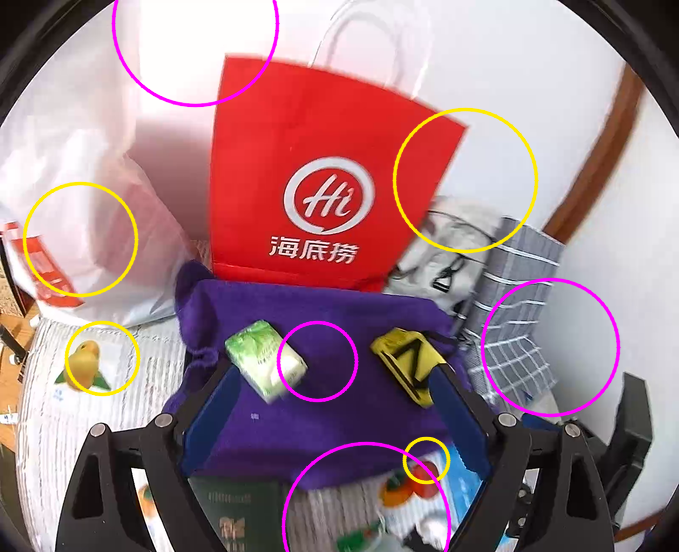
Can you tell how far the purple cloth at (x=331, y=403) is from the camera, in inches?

about 10.5 inches

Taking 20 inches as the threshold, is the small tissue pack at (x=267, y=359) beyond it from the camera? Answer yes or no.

no

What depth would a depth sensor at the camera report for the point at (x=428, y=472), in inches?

about 9.5 inches

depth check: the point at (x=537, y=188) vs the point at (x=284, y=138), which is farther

the point at (x=537, y=188)

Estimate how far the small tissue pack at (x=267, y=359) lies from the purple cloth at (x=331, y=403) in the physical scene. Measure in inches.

about 3.3 inches

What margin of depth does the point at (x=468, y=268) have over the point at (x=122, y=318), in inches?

about 5.7 inches

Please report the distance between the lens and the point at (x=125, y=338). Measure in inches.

about 8.8 inches

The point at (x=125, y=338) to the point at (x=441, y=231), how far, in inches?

about 16.2 inches

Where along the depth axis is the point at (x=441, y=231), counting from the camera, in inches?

about 12.5 inches

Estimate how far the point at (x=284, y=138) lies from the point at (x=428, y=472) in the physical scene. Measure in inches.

about 14.7 inches

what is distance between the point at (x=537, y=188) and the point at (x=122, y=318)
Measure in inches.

about 29.2 inches

